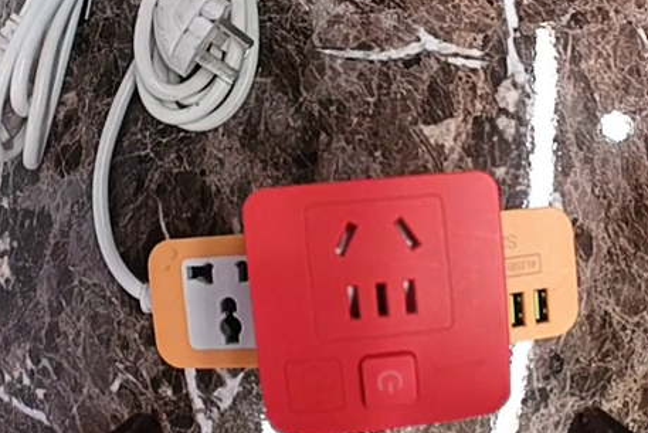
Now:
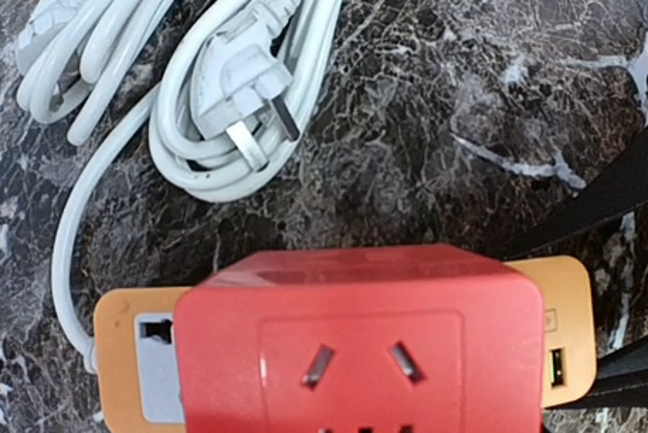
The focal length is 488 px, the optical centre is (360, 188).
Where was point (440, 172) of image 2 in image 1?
[316, 83]
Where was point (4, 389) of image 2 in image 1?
[41, 393]
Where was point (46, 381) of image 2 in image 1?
[68, 371]
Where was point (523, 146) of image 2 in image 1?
[385, 36]
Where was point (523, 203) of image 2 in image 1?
[401, 83]
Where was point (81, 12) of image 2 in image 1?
[0, 67]
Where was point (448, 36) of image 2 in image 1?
out of view
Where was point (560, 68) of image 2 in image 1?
out of view
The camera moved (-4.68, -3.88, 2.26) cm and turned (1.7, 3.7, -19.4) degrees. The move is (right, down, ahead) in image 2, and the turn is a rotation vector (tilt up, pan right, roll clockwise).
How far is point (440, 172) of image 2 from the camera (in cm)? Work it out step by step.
In image 1: (316, 83)
Lens distortion: small
Without the rotation = (316, 83) rotated by (-1.7, -3.7, 19.4) degrees = (320, 83)
Disparity in x = 320 - 440 = -120 px
Pixels from centre = 320 - 360 = -40 px
Depth = (focal length * move right - pixels from centre * move ahead) / disparity = (488 * (-4.68) - (-40) * 2.26) / (-120) = (-2283.84 - (-90.4)) / (-120) = -2193.44 / (-120) = 18.3 cm
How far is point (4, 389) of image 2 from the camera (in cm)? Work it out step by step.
In image 1: (41, 393)
Lens distortion: too large to triangulate
Depth by eye ≈ 15.7 cm
